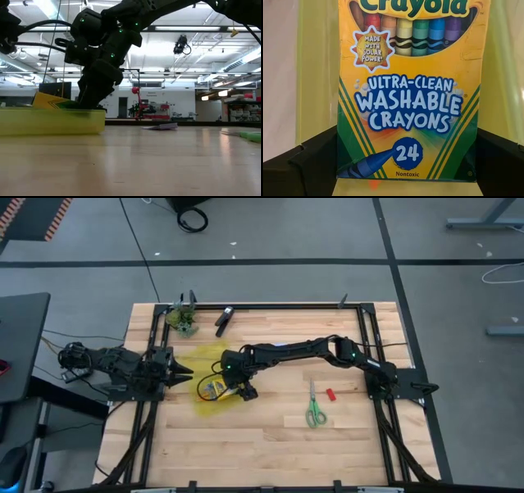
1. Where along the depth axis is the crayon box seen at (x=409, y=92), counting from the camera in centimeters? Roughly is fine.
8 cm
